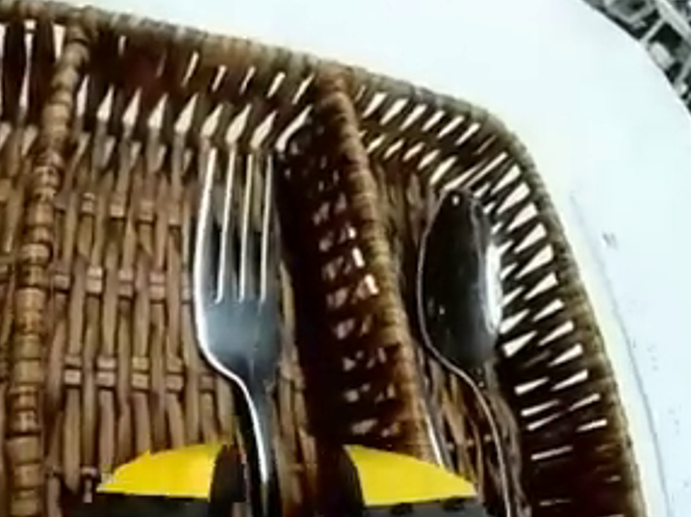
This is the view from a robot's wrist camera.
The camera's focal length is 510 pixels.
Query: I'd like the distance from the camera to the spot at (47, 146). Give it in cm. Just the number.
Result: 9.7
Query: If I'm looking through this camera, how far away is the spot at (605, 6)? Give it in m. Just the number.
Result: 2.740
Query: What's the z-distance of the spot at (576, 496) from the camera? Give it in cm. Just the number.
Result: 14.8
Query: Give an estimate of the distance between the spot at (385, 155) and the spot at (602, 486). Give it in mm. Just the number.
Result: 146
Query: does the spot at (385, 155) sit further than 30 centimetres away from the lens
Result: no
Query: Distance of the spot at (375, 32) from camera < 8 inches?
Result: no
